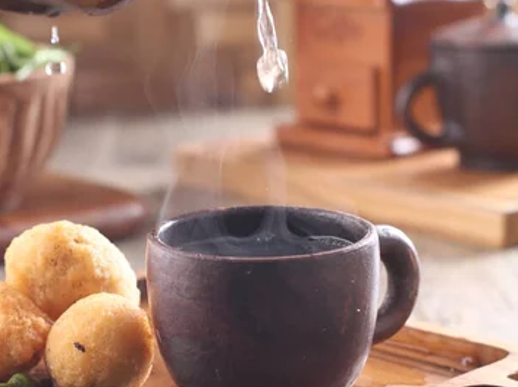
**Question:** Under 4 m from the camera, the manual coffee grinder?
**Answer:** yes

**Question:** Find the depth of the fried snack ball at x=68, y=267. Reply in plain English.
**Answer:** The z-distance from the camera to the fried snack ball at x=68, y=267 is 0.931 m.

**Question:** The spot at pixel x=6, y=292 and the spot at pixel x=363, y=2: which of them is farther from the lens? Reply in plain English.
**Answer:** Between the spot at pixel x=363, y=2 and the spot at pixel x=6, y=292, the one that lies farther from the camera is the spot at pixel x=363, y=2.

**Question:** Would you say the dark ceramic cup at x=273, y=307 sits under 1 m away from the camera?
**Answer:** yes

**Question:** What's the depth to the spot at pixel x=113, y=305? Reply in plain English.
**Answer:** The range from the camera to the spot at pixel x=113, y=305 is 0.893 m.

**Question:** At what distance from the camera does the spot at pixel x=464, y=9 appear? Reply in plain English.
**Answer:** From where the picture was taken, the spot at pixel x=464, y=9 is about 1.581 m away.

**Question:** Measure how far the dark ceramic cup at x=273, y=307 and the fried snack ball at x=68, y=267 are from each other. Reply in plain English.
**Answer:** The fried snack ball at x=68, y=267 lies at a distance from the dark ceramic cup at x=273, y=307 of about 0.117 m.

